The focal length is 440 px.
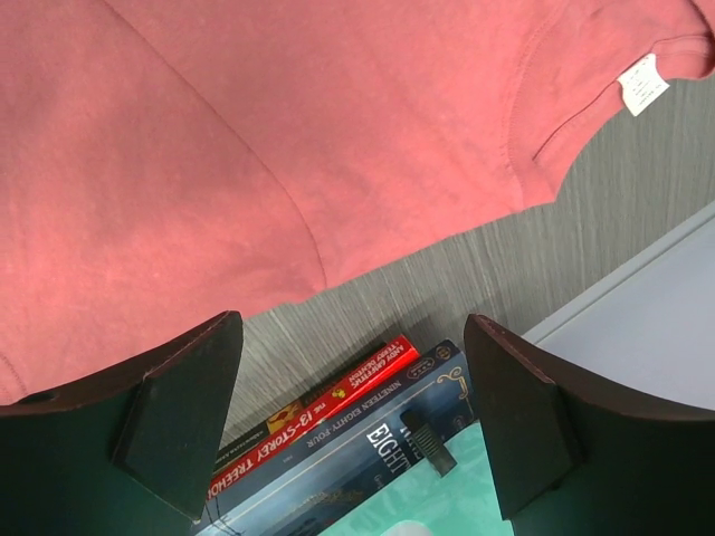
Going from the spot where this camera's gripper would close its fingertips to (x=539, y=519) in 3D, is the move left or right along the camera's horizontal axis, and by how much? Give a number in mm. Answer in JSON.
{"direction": "right", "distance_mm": 40}

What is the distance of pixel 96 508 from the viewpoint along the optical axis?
7.2cm

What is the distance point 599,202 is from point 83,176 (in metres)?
0.333

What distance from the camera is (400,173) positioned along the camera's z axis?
0.787ft

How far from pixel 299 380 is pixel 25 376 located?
146mm

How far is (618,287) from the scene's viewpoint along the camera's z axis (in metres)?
0.449

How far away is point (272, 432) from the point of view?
10.98 inches

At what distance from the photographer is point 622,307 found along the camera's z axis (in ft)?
1.537

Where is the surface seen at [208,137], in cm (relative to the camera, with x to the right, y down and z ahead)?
(-6.7, -5.7, 19.2)

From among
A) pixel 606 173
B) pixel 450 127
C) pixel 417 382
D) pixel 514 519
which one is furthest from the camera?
pixel 606 173

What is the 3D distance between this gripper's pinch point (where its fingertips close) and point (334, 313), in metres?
0.124

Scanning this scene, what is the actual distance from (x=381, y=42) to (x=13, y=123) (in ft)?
0.507

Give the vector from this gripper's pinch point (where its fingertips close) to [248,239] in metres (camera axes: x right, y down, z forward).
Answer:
(-0.053, -0.032, 0.072)

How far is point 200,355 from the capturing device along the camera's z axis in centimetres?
11.1

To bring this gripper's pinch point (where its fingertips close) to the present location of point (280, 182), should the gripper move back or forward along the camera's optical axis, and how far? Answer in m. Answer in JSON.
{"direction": "forward", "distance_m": 0.065}

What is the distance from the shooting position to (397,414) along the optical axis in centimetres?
27.0

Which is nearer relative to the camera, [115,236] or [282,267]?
[115,236]

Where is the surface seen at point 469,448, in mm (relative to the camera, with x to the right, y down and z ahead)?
(69, 112, 270)

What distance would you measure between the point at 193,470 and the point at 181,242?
0.127m

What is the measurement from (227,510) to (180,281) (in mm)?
135

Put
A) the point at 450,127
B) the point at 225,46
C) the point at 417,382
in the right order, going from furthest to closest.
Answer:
the point at 417,382 > the point at 450,127 > the point at 225,46

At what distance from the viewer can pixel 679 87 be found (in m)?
0.309

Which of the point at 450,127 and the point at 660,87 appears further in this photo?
the point at 660,87

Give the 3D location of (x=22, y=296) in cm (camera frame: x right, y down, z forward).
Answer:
(-14.8, 1.3, 19.1)

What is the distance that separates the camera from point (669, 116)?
1.046 feet

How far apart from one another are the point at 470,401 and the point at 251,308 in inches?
6.26
